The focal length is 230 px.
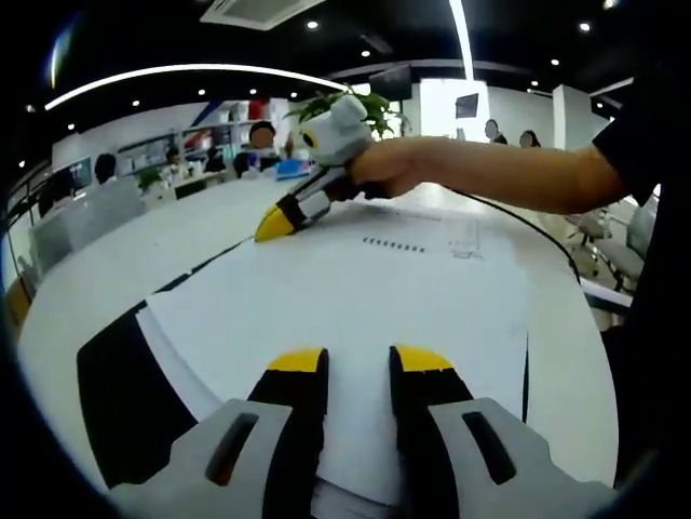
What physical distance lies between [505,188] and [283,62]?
205.81 inches

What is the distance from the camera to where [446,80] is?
3.871m

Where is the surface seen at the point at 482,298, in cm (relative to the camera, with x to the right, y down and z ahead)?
(9.6, 3.4, 15.2)

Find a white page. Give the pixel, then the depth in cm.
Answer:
(356,292), 17.0 cm

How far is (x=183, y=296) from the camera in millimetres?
168

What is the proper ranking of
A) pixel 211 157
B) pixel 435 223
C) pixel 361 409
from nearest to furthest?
1. pixel 361 409
2. pixel 435 223
3. pixel 211 157

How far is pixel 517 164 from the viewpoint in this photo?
8.32 inches

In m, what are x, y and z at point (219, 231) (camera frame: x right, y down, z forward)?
(-0.221, -0.035, 0.323)

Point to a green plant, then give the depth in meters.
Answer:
(378,106), 0.607 meters

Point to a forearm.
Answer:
(497,173)

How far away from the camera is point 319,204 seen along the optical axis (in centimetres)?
24.8

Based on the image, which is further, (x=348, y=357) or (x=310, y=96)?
(x=310, y=96)

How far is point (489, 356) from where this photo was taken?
4.23 inches

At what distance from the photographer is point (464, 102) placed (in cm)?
225.2

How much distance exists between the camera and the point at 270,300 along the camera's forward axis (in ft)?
0.540

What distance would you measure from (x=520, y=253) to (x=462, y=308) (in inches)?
5.30

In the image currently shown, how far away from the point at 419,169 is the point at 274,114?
6393 millimetres

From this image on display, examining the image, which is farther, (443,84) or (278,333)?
(443,84)

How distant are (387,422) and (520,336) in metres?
0.103

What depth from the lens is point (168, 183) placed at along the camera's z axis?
1.960 meters
